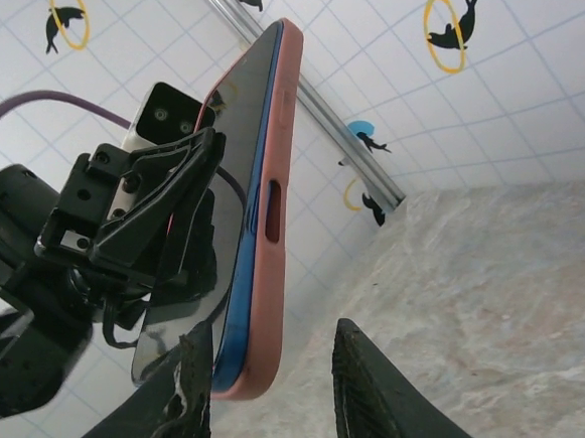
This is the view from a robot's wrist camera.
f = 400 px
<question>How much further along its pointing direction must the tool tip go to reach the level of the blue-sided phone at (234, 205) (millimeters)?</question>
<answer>48</answer>
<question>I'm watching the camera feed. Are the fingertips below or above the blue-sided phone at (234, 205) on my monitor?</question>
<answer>below</answer>
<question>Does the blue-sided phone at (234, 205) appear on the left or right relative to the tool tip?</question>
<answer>left</answer>
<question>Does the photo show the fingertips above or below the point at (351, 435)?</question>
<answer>above</answer>
